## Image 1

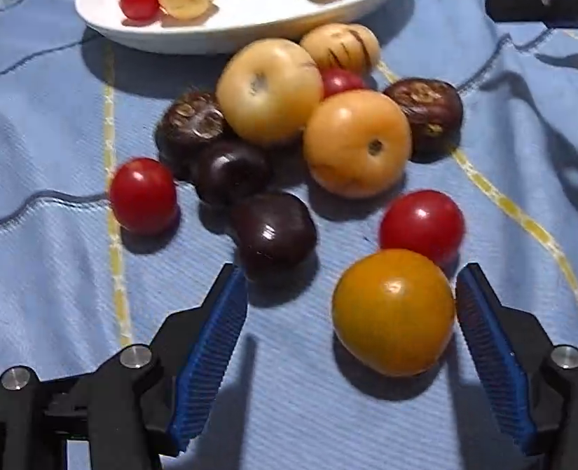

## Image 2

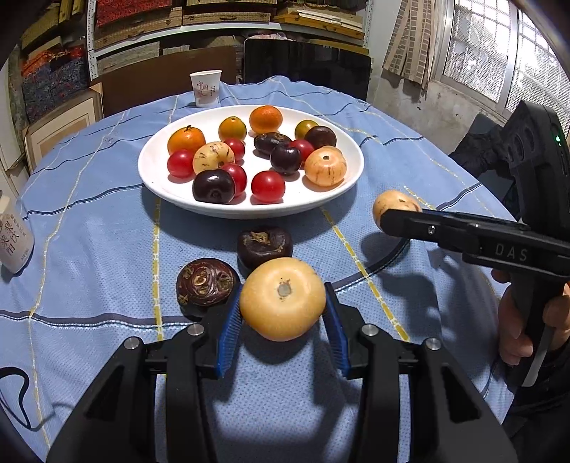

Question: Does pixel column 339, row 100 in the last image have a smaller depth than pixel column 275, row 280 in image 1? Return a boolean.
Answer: false

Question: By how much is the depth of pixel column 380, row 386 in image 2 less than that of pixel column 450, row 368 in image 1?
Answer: 8.2 centimeters

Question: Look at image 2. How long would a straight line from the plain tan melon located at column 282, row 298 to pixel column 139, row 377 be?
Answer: approx. 6.9 centimeters

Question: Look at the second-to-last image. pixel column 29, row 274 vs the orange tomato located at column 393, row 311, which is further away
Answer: pixel column 29, row 274

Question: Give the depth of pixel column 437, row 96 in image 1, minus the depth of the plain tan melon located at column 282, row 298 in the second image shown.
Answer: 8.3 centimeters

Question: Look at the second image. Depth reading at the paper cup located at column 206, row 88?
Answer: approx. 37.8 centimeters

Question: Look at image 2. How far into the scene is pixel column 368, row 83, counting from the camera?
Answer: approx. 136.7 centimeters

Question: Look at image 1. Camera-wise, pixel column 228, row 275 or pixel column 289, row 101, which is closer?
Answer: pixel column 228, row 275

